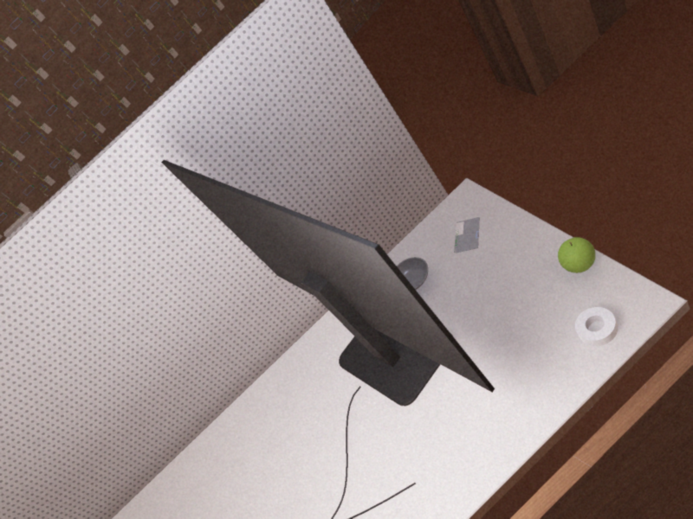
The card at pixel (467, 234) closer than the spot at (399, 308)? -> nope
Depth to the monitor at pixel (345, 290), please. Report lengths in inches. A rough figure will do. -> 43 in or so.
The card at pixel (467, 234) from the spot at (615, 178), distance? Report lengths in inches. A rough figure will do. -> Roughly 53 in.
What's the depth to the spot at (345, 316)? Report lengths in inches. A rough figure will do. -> 46 in.
